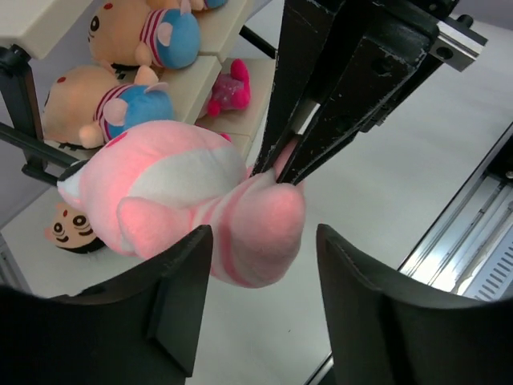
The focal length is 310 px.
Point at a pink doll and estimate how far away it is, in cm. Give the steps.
Position in the image: (131, 34)
Edge pixels: (89, 34), (199, 34)
Size in the image = 199 - 89 = 110 px
True size ≈ 15.6 cm
Depth = focal length × true size / size in the image = 310 × 15.6 / 110 = 44.0 cm
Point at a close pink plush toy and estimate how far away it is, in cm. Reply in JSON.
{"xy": [173, 178], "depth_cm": 17.7}
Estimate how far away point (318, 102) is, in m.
0.152
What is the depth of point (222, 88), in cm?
65.8
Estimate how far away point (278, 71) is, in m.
0.138
